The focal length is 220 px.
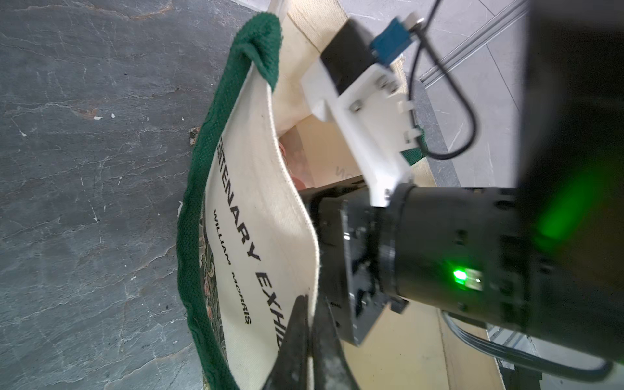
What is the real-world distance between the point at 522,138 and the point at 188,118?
34.5 cm

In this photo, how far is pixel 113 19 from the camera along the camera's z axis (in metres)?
0.292

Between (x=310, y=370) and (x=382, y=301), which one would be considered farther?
(x=382, y=301)

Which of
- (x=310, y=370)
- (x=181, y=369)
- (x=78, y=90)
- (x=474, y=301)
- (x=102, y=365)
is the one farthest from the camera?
(x=78, y=90)

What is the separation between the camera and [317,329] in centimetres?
7.4

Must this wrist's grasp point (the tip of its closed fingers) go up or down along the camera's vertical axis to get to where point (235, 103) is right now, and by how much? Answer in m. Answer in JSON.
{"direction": "up", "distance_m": 0.088}

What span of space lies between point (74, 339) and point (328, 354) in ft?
0.878

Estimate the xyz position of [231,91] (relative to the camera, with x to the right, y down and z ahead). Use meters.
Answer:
(-0.037, -0.042, 0.100)

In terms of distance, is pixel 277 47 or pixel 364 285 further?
pixel 364 285

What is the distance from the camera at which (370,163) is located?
113 millimetres

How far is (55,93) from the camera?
0.239m

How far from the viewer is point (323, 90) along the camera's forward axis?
4.85 inches

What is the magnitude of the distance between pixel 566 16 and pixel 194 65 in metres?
0.397

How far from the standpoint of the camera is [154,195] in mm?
258

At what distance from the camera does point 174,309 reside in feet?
0.777

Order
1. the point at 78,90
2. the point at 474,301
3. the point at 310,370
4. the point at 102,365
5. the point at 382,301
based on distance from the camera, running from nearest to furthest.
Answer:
the point at 310,370 → the point at 474,301 → the point at 382,301 → the point at 102,365 → the point at 78,90

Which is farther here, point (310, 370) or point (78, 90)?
point (78, 90)

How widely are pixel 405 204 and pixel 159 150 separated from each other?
0.295m

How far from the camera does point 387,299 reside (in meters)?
0.129

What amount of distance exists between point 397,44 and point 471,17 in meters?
0.699

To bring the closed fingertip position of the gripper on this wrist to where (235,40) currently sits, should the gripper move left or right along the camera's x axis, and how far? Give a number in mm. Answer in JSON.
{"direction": "left", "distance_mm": 31}

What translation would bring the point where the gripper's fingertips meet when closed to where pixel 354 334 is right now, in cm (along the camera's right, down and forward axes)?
(2.1, 1.6, 1.0)

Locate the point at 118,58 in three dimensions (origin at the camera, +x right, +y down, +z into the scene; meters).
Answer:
(-0.249, -0.157, 0.281)

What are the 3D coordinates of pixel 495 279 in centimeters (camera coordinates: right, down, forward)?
(7.4, 3.4, 8.7)

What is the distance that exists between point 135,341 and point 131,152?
7.52 inches

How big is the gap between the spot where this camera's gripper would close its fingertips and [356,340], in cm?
3.0

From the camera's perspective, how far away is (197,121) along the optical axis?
310 millimetres
